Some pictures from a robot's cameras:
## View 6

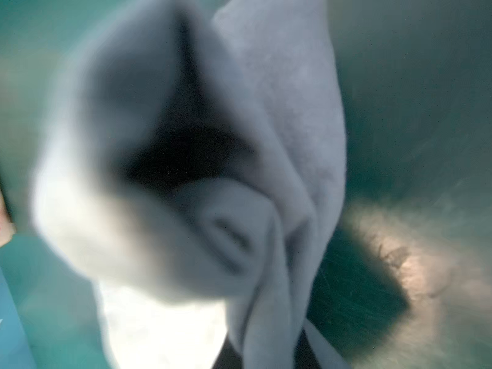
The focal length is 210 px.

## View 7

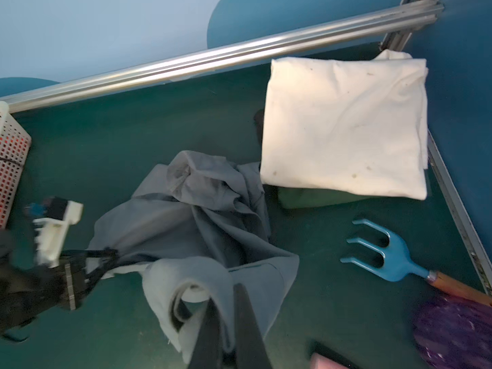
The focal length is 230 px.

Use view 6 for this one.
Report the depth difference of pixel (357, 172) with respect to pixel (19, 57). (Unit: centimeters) approximately -12.8 cm
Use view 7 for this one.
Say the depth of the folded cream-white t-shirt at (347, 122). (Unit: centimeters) approximately 39.8 cm
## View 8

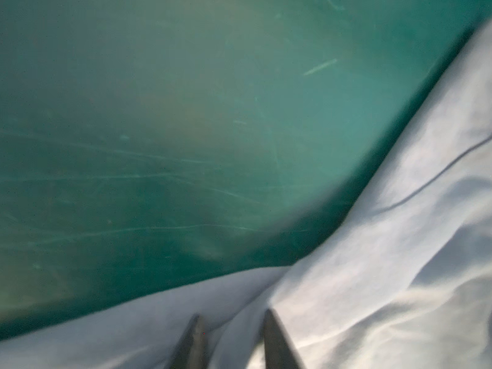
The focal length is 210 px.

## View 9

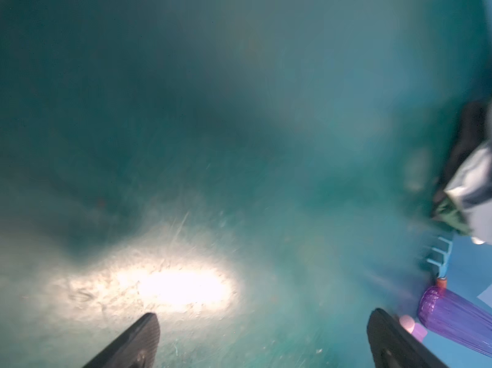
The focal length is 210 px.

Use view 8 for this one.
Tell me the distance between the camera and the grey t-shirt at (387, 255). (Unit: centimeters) approximately 13.1 cm
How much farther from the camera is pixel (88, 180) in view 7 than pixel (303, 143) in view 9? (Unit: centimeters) 31.8 cm
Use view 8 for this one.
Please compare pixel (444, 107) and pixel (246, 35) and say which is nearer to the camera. pixel (246, 35)
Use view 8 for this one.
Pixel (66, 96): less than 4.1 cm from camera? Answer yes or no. no
